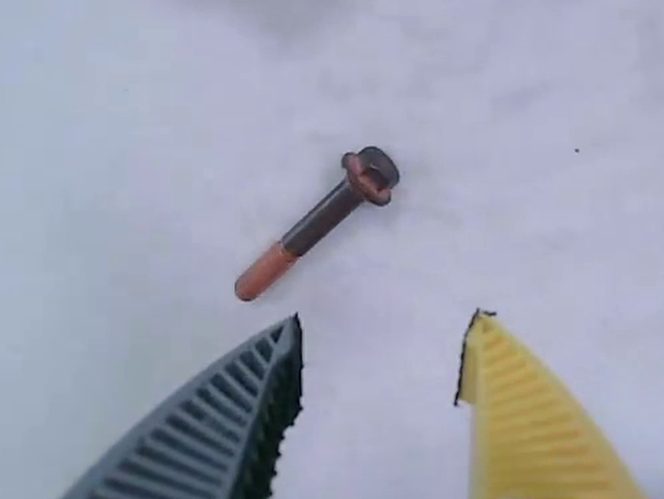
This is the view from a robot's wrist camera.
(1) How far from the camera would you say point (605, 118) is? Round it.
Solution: 18 centimeters, roughly.
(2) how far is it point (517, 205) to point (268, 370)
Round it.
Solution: About 11 centimeters, straight-line.
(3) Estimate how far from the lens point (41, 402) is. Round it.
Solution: That's 27 centimeters.
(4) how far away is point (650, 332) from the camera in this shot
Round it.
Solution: Point (650, 332) sits about 19 centimeters away.
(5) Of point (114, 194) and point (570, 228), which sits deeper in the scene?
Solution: Point (114, 194), it's more distant.
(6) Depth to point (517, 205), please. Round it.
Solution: About 19 centimeters from the camera.
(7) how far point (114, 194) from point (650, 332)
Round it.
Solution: Somewhere around 19 centimeters.
